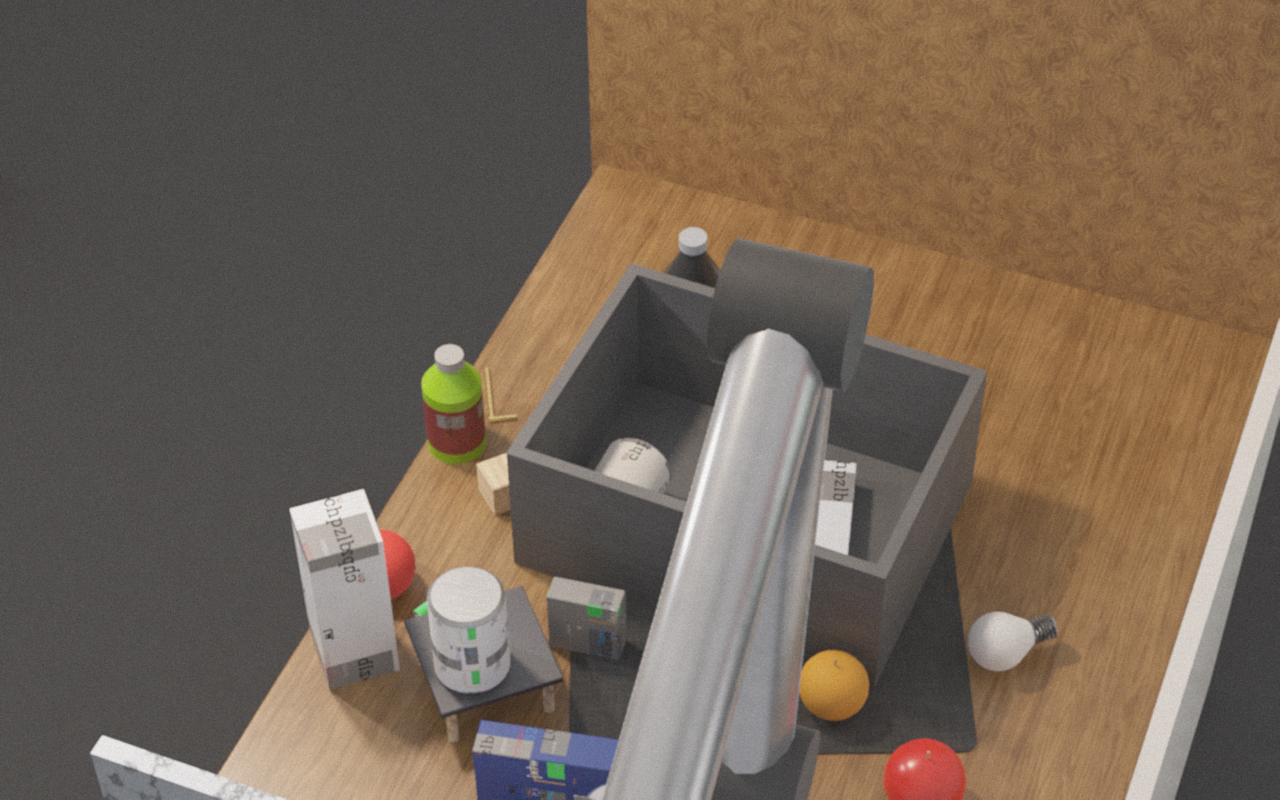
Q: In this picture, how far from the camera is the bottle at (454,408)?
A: Roughly 2.61 metres
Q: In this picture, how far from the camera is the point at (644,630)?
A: Roughly 2.51 metres
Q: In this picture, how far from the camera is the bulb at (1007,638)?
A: Roughly 2.44 metres
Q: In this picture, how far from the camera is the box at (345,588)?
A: Roughly 2.37 metres
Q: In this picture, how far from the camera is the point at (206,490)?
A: Roughly 3.52 metres
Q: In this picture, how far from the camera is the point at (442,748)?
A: Roughly 2.42 metres
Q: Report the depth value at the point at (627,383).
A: Roughly 2.71 metres
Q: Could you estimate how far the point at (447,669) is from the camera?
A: Roughly 2.37 metres
